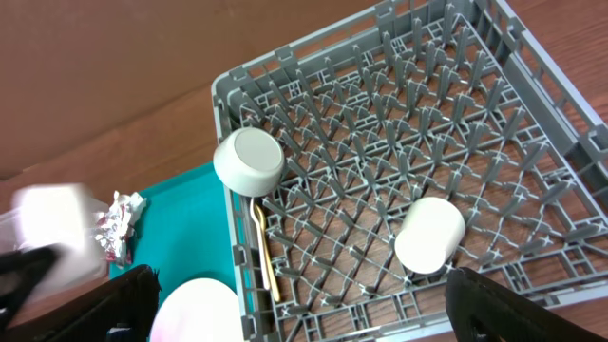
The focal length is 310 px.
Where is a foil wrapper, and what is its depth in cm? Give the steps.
Position in the image: (115, 231)
Edge pixels: (107, 259), (124, 195)
Size in the image = sqrt((124 - 107)^2 + (259 - 195)^2) = 66 px
Real size: about 12.8 cm
Depth = focal length * real size / size in the image = 310 * 12.8 / 66 = 60.1 cm
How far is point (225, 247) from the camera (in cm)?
55.8
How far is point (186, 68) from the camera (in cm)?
68.8
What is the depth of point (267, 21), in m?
0.630
